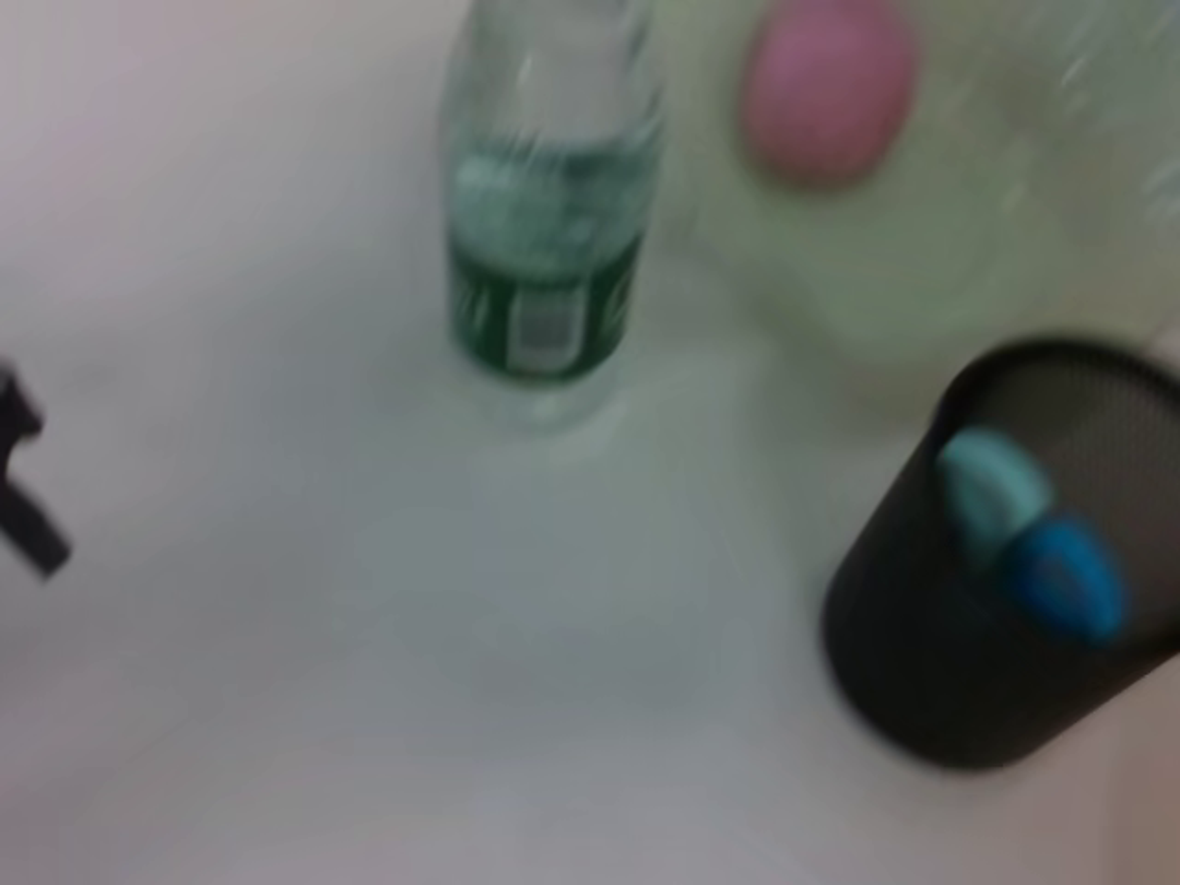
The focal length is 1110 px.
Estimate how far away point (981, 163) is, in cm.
44.9
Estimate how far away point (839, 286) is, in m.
0.422
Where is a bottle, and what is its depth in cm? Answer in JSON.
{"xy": [544, 203], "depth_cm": 28.8}
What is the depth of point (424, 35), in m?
0.473
